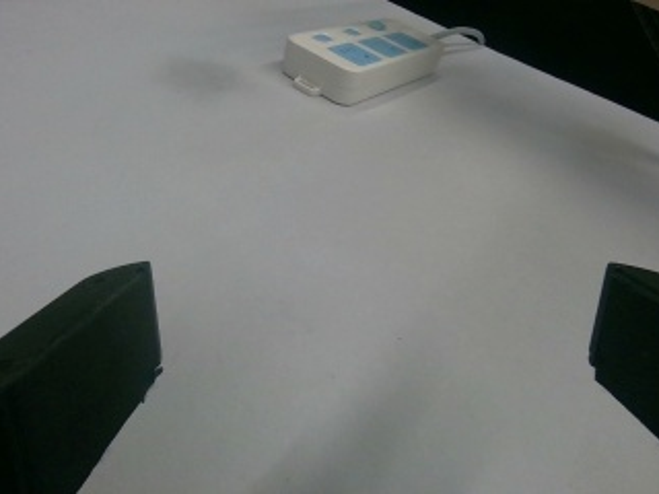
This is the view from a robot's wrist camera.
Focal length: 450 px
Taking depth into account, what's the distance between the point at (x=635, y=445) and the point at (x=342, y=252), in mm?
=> approx 151 mm
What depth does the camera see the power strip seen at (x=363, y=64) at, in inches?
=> Depth: 13.3 in.
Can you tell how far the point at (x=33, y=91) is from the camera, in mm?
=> 265 mm, roughly.
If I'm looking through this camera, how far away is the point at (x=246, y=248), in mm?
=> Roughly 213 mm.
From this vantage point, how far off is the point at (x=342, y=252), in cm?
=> The point at (x=342, y=252) sits about 22.7 cm away.
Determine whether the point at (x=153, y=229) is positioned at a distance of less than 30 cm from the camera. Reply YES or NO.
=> YES
